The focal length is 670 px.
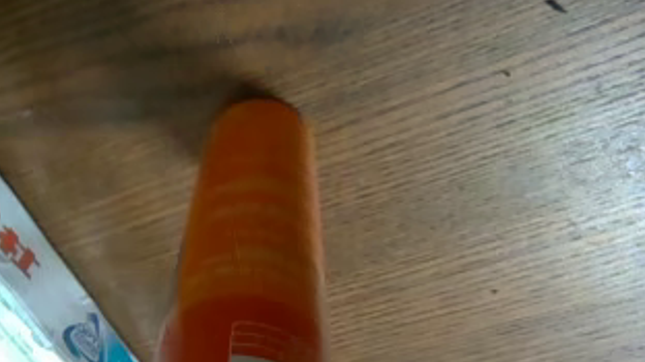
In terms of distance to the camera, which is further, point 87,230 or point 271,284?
point 87,230

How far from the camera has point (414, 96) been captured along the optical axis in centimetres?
16.6

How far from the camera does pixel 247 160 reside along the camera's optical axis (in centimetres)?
13.5

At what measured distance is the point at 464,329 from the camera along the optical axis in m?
0.204

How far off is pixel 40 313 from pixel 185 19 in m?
0.083

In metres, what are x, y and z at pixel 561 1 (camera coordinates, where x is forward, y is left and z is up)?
(0.156, -0.052, 0.040)

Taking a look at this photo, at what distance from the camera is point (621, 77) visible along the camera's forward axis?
0.545 feet

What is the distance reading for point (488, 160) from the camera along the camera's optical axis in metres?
0.176

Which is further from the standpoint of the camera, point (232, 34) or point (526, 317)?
point (526, 317)

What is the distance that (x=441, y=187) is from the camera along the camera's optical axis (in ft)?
0.587

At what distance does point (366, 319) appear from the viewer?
201mm

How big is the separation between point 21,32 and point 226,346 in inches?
4.06

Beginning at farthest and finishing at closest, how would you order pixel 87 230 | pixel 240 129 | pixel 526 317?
1. pixel 526 317
2. pixel 87 230
3. pixel 240 129

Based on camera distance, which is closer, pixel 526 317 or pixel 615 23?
pixel 615 23

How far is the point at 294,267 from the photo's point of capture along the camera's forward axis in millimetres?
109

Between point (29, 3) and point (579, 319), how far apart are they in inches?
6.74

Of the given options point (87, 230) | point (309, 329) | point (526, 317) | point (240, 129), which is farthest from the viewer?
point (526, 317)

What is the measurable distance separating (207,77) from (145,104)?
0.68 inches

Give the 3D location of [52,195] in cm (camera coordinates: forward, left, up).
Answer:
(17.5, 7.4, -0.4)

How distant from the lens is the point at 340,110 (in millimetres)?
167

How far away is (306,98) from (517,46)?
0.162 ft

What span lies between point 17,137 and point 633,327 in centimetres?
18.0

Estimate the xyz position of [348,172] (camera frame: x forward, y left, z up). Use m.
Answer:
(0.175, -0.006, 0.002)
